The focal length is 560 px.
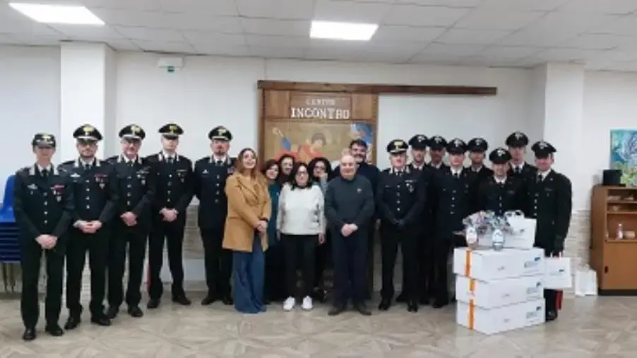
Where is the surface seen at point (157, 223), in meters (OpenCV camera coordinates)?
(-1.53, 0.42, 5.34)

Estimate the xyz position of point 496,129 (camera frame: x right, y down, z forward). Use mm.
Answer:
(2161, -601, 6871)

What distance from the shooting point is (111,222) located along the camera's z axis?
4.82 meters

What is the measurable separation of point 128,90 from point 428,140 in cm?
341

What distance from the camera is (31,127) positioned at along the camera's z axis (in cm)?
633

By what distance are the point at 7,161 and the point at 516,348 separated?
18.3ft

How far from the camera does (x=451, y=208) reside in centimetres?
550

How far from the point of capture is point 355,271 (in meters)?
5.30

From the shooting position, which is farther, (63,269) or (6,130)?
(6,130)

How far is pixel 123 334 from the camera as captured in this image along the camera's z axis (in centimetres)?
457

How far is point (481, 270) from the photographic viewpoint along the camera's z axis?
4.77 meters

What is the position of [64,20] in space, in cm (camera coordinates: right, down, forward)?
(-229, -143, 510)

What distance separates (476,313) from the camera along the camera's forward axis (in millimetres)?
4863

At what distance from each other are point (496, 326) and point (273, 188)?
7.86ft

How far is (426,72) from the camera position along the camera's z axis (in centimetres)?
678

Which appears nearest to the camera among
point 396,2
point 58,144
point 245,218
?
point 396,2

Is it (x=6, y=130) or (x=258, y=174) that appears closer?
(x=258, y=174)

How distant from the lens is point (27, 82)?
629cm

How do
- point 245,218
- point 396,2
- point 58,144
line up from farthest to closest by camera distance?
point 58,144 → point 245,218 → point 396,2

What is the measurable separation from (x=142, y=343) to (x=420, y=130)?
4.00m

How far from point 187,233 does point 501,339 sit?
356 centimetres

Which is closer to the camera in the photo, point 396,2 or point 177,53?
point 396,2

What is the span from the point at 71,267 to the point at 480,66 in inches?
196
